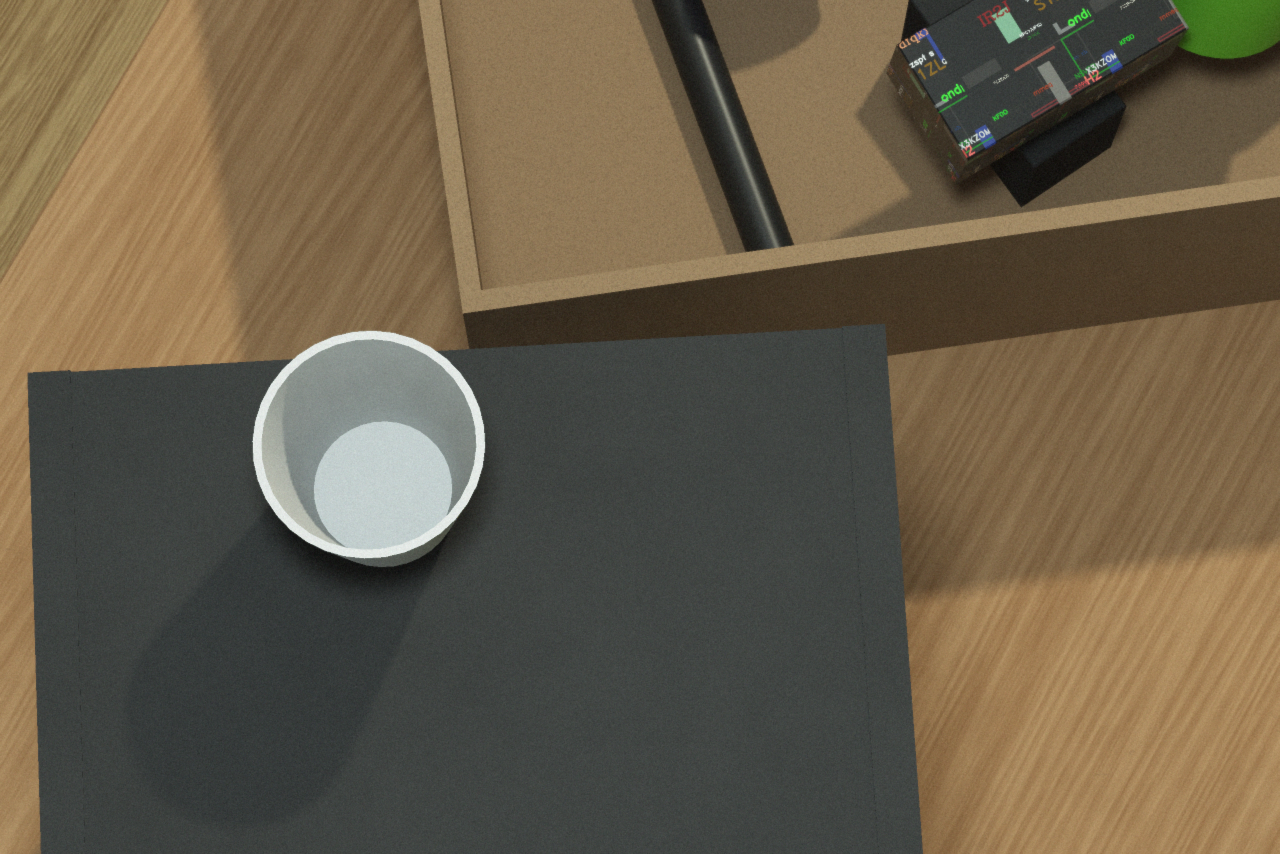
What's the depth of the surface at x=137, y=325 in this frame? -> 222 cm
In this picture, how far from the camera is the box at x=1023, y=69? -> 205 cm
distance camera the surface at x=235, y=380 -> 158 cm
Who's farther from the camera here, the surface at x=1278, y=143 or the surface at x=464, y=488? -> The surface at x=1278, y=143
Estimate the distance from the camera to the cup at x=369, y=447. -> 158 cm
